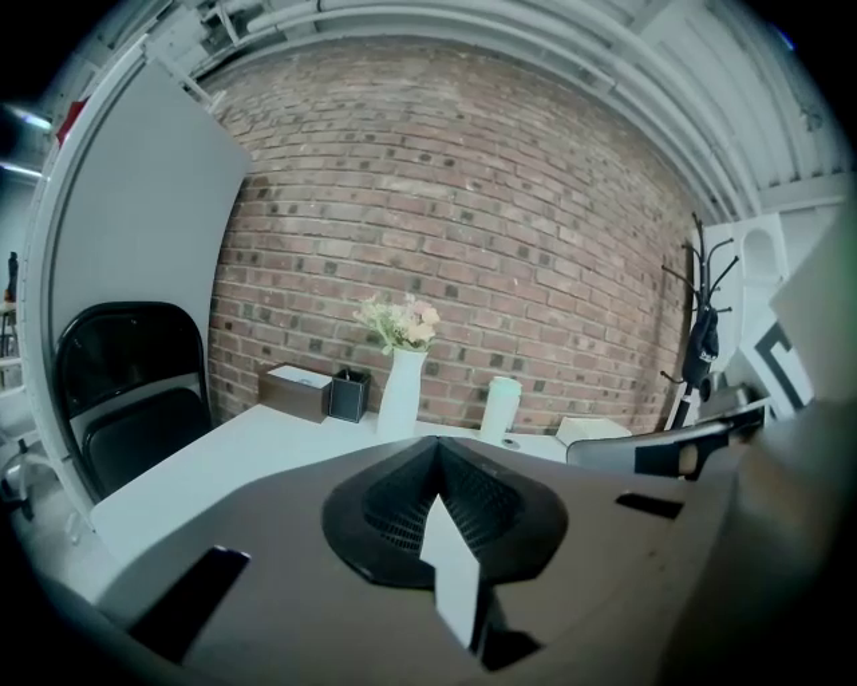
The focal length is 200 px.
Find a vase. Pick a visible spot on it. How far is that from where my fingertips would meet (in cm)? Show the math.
Where the fingertips would meet: at (444, 434), depth ≈ 11.0 cm
Vase: at (399, 403), depth ≈ 44.8 cm
Ahead = object depth - fingertip depth = 44.8 - 11.0 = 33.8 cm
Right of the fingertips ≈ -7.8 cm
Down from the fingertips ≈ 8.9 cm
Distance = sqrt(ahead^2 + right^2 + down^2) = sqrt(33.8^2 + (-7.8)^2 + 8.9^2) = 35.8 cm
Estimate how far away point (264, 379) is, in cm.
43.4
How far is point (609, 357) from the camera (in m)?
0.635
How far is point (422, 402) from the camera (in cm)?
60.1
